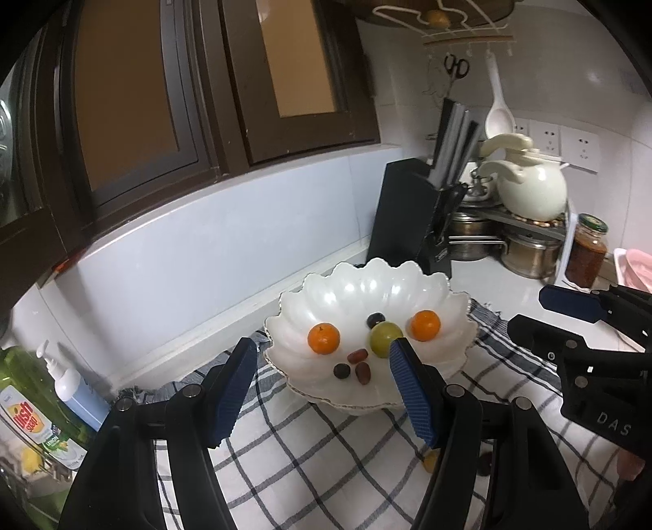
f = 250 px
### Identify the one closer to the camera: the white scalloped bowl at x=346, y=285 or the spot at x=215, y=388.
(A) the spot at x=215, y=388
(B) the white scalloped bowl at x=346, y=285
A

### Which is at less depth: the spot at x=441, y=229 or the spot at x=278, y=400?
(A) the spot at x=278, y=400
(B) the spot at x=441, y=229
A

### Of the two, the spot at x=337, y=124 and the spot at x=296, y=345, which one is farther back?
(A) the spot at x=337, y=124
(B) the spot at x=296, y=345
A

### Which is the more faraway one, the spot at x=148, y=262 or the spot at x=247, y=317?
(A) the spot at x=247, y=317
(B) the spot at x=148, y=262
A

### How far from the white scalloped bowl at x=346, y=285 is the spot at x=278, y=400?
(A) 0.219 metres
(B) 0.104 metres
A

